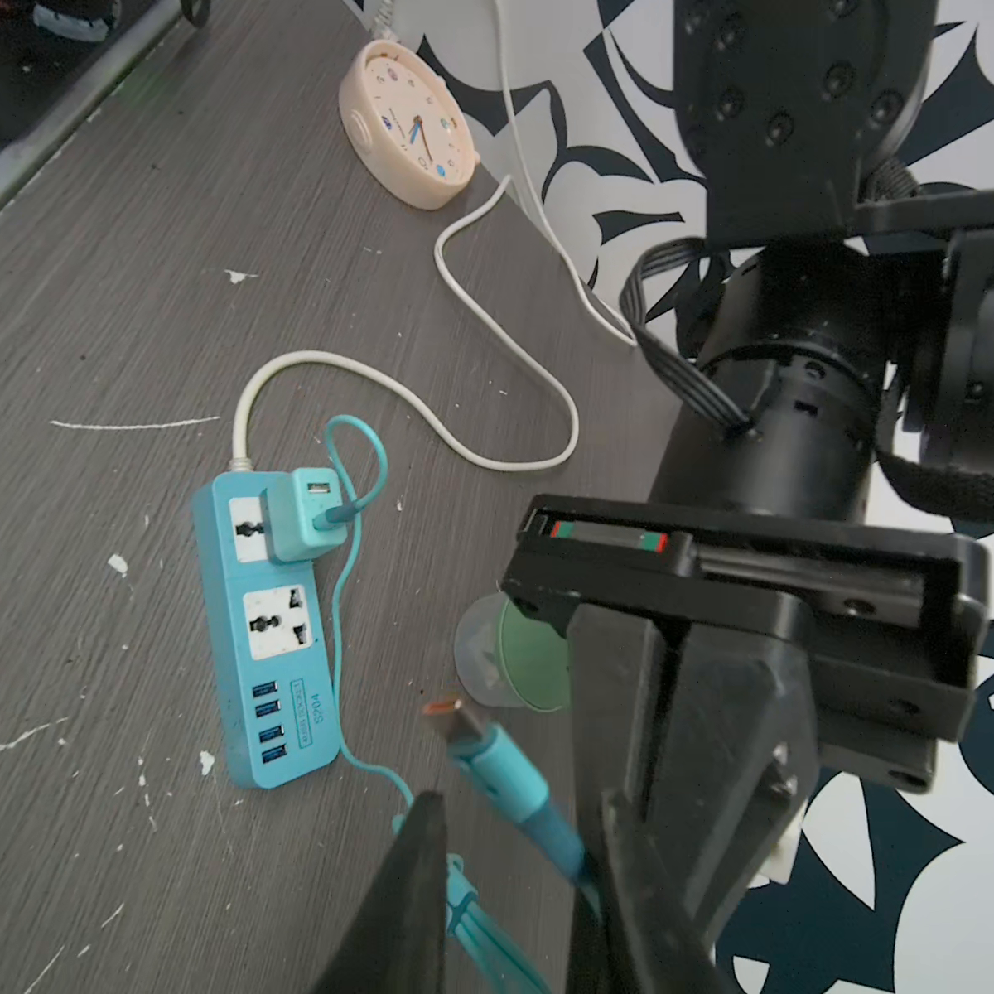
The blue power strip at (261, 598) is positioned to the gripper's left.
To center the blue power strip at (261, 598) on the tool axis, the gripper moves 0.160 m to the left and 0.092 m down.
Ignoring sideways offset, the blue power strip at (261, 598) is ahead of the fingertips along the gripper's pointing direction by 0.187 m.
